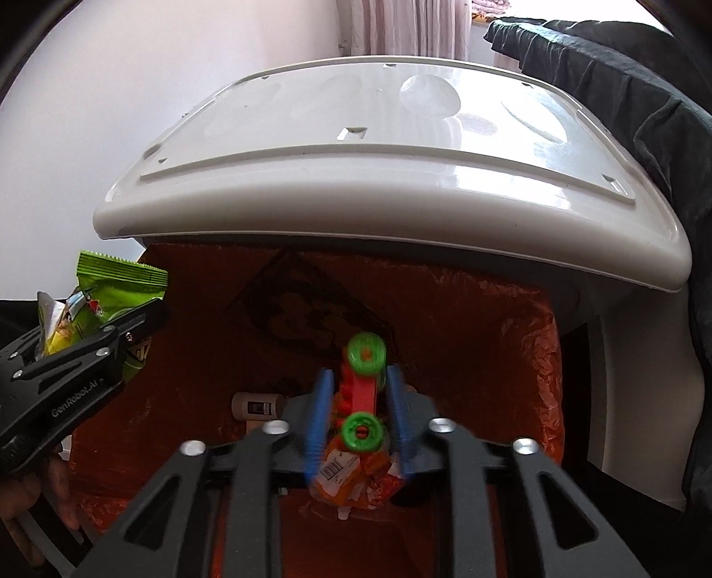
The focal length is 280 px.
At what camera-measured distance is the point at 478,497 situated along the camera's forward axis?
0.04 metres

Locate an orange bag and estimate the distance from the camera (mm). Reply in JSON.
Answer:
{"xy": [470, 320], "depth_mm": 180}

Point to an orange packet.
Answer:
(344, 477)

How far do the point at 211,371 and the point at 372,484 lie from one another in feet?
0.88

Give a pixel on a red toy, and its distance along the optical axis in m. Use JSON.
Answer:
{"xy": [358, 392], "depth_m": 0.099}

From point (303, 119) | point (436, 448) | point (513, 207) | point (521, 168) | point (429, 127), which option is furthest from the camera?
point (303, 119)

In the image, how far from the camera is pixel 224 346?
34.0cm

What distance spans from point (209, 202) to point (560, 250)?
0.704 ft

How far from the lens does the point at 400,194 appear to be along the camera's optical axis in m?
0.14

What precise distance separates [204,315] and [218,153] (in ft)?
0.62

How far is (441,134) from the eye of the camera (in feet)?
0.59

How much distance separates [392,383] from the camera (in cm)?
9.7

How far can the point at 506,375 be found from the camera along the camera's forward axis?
6.04 inches

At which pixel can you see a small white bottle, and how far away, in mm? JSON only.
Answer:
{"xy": [256, 405], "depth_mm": 377}

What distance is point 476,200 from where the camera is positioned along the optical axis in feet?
0.42

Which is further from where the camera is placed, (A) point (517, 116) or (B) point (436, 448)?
(A) point (517, 116)

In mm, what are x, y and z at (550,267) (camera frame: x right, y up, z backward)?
(128, 17, -149)

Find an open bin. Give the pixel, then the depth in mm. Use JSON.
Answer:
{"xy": [477, 348], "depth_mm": 194}

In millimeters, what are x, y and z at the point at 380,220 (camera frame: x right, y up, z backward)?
(12, 36, -139)

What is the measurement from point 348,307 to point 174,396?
0.799 ft

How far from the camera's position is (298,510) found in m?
0.30

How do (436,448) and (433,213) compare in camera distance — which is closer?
(436,448)
